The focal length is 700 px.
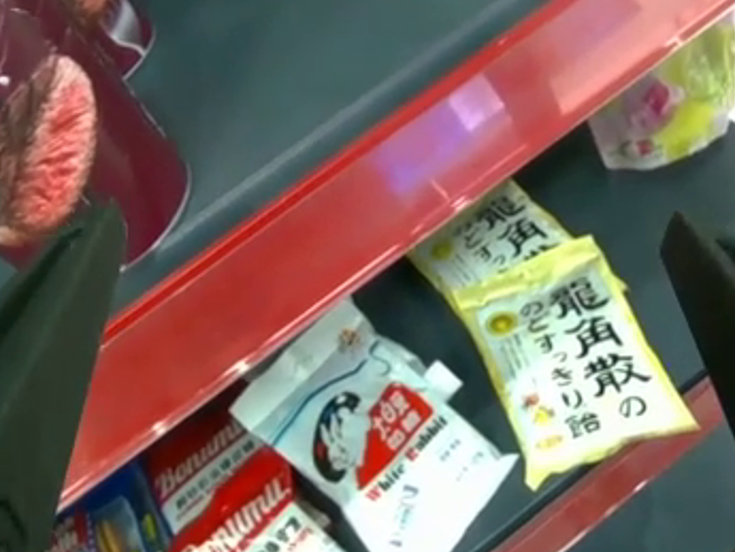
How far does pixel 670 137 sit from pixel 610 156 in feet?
0.18

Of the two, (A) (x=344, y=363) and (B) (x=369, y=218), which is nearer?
(B) (x=369, y=218)

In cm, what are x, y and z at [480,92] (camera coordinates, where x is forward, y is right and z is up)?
(23.1, 3.7, 6.0)

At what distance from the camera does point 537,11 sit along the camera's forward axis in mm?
232

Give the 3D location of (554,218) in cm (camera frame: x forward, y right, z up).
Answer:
(68.5, 18.1, 5.5)

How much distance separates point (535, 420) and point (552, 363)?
0.167 feet

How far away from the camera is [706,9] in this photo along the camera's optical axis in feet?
0.83

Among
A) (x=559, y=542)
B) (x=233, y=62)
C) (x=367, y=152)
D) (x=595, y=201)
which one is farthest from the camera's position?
(x=595, y=201)

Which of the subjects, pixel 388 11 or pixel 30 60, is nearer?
pixel 30 60

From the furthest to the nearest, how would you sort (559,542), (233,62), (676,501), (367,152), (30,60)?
(676,501)
(559,542)
(233,62)
(367,152)
(30,60)

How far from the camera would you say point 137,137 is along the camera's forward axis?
21.2 cm

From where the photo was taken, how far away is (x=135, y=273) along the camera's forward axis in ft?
0.71

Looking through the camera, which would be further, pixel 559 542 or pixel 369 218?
pixel 559 542

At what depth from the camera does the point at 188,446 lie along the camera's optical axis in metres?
0.66

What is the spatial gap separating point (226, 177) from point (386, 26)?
0.260 ft

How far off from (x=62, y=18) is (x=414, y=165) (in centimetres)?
11.2

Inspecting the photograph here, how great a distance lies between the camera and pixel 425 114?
0.23 metres

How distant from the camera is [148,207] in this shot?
0.21 metres

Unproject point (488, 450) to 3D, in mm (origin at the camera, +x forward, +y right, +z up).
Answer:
(567, 96, -139)

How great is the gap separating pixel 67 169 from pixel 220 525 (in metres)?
0.45

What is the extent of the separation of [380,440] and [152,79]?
374 mm

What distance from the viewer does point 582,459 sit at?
1.760 ft

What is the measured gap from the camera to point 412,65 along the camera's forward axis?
22.8 cm
